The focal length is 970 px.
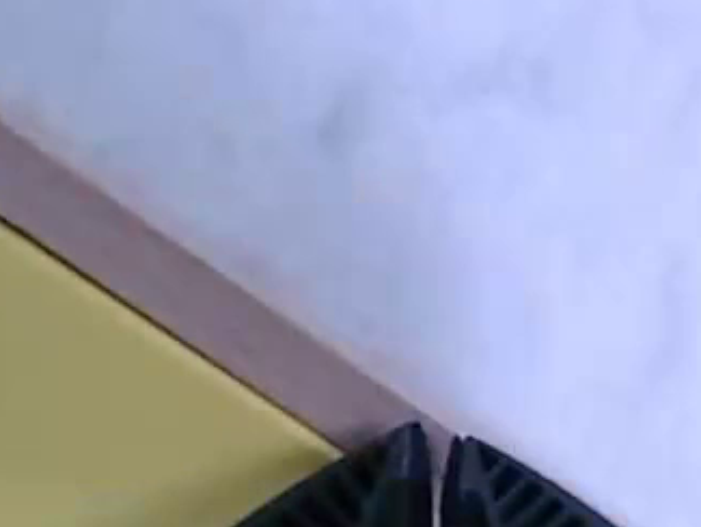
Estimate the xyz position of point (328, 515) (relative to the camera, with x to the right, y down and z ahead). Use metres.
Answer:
(-0.002, 0.028, 0.107)

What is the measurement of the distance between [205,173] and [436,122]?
0.031 meters

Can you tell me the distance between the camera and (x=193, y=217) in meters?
0.134

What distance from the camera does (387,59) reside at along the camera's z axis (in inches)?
5.09

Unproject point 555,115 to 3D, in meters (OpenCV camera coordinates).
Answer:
(0.027, -0.020, 0.129)

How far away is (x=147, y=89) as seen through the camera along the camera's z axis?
0.132 metres

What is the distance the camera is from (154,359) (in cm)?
13.4

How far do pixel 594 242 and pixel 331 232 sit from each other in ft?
0.118

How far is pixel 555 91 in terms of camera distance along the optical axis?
129 mm

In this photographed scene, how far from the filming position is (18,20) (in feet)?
0.431

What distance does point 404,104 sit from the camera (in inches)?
5.12

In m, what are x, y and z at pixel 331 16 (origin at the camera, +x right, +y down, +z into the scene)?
(-0.002, -0.032, 0.129)

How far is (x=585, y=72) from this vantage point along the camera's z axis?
12.8cm

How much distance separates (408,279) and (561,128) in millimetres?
29

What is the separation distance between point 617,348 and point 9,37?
9.0 centimetres

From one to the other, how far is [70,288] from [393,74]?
0.051 meters

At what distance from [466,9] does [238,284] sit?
0.047m

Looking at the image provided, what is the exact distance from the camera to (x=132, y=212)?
0.438ft
